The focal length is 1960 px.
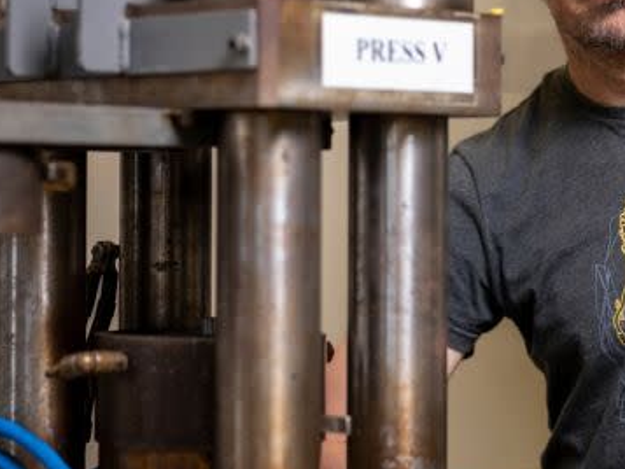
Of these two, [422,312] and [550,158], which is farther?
[550,158]

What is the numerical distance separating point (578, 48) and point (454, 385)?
117 centimetres

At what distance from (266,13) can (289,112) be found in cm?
7

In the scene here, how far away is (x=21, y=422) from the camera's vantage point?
139cm

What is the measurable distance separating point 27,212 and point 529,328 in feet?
2.87

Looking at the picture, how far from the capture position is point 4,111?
1.14 m

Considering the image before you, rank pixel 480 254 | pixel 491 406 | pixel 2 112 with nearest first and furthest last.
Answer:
pixel 2 112
pixel 480 254
pixel 491 406

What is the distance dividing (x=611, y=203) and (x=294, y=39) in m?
0.77

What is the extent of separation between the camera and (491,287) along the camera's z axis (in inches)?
76.8

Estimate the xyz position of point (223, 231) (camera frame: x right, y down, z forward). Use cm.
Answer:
(-5, 0, 121)

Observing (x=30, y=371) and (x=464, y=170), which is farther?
(x=464, y=170)

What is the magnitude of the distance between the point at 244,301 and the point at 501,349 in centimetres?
189

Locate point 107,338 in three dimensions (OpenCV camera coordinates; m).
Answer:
(-0.14, 0.07, 1.33)

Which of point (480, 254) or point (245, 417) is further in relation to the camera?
point (480, 254)

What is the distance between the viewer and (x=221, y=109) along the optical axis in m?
1.19

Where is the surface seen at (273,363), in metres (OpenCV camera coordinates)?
(-0.02, 0.08, 1.20)

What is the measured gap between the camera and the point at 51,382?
1388mm

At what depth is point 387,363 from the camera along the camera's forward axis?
1258 mm

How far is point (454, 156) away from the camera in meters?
2.01

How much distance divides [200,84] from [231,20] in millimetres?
48

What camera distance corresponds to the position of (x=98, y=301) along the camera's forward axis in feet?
4.77

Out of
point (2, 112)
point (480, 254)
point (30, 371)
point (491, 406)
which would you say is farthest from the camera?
point (491, 406)

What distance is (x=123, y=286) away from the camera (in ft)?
4.64
